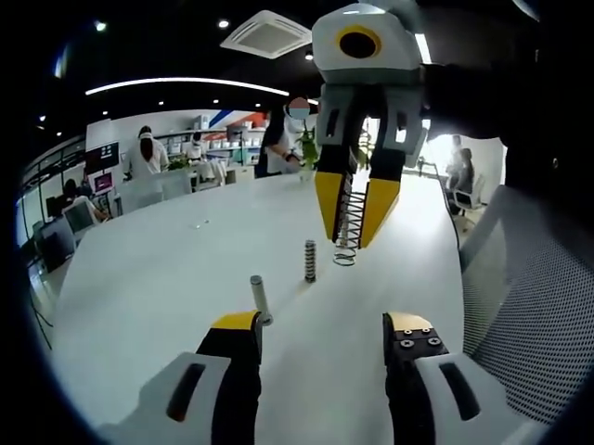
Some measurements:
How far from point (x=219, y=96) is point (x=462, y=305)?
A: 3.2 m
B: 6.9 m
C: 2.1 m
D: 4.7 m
D
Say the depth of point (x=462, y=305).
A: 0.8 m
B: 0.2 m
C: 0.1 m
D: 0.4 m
B
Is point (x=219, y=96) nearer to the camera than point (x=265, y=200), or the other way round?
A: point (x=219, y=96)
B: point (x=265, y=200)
B
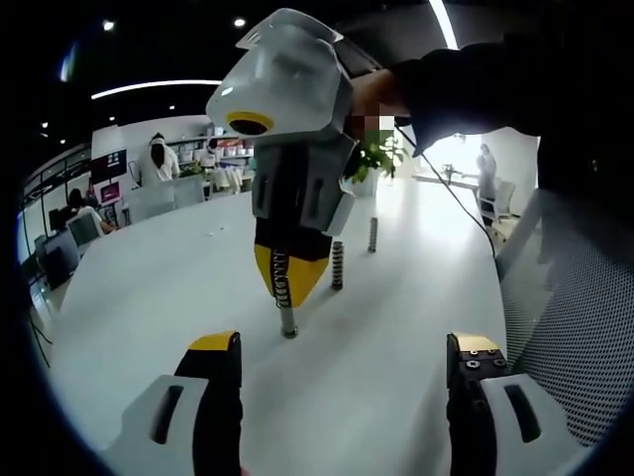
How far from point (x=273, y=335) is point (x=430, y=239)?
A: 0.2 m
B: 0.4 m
B
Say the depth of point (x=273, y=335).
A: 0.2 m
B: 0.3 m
A
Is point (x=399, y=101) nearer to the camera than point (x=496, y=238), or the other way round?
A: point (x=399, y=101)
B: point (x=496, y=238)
A
